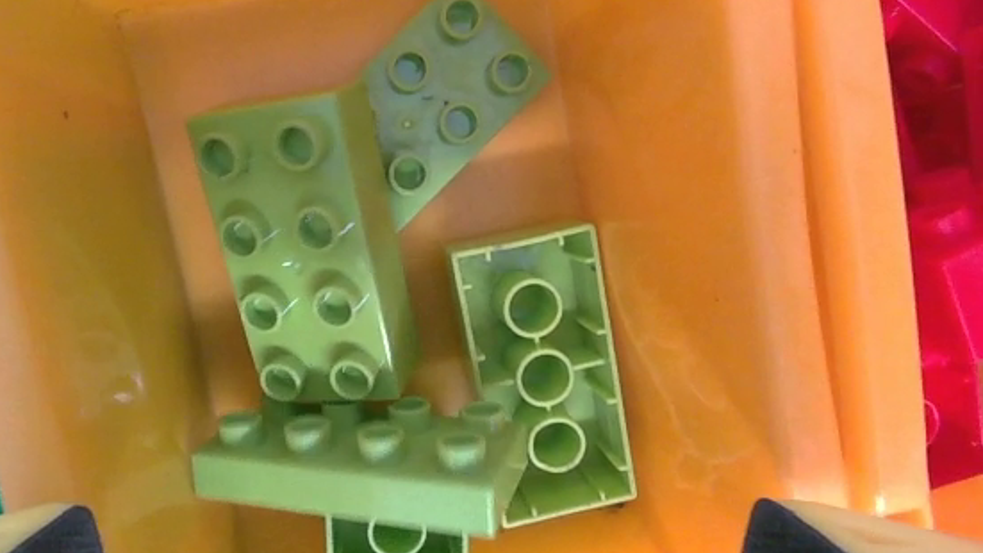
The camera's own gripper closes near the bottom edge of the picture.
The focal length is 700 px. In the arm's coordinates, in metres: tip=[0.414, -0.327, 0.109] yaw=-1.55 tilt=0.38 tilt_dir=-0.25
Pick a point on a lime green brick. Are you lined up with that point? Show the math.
Lime green brick: at (289, 166)
Where the gripper would land: (396, 436)
Offset right in the image ~ -0.019 m
Offset up in the image ~ 0.052 m
Image right, in the arm's axes = (cos(yaw), sin(yaw)) = (cos(-1.55), sin(-1.55)) = (0.021, -1.000)
Image up, in the arm's axes = (-sin(yaw), cos(yaw)) = (1.000, 0.021)
Move = offset right * image right + offset up * image up = -0.019 * (0.021, -1.000) + 0.052 * (1.000, 0.021) = (0.052, 0.020) m
Goal = tip + move = (0.414, -0.327) + (0.052, 0.020) = (0.466, -0.307) m
Distance to move = sqrt(0.052**2 + 0.020**2) = 0.056 m
Lined up (within 0.02 m)? 0.056 >= 0.02, so no
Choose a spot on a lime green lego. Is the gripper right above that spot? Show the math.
Lime green lego: at (455, 75)
Where the gripper would land: (396, 436)
Offset right in the image ~ 0.016 m
Offset up in the image ~ 0.073 m
Image right, in the arm's axes = (cos(yaw), sin(yaw)) = (cos(-1.55), sin(-1.55)) = (0.021, -1.000)
Image up, in the arm's axes = (-sin(yaw), cos(yaw)) = (1.000, 0.021)
Move = offset right * image right + offset up * image up = 0.016 * (0.021, -1.000) + 0.073 * (1.000, 0.021) = (0.073, -0.014) m
Goal = tip + move = (0.414, -0.327) + (0.073, -0.014) = (0.487, -0.341) m
Distance to move = sqrt(0.073**2 + (-0.014)**2) = 0.074 m
Lined up (within 0.02 m)? 0.074 >= 0.02, so no
